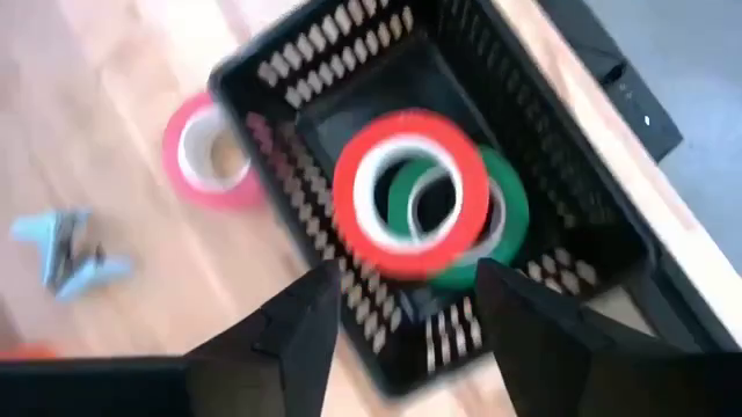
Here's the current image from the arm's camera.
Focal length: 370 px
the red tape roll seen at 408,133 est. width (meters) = 0.063
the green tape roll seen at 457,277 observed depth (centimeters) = 16.4
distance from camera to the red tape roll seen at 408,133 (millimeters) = 147
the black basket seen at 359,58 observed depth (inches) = 7.4
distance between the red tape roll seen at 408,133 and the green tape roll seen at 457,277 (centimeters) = 6.6
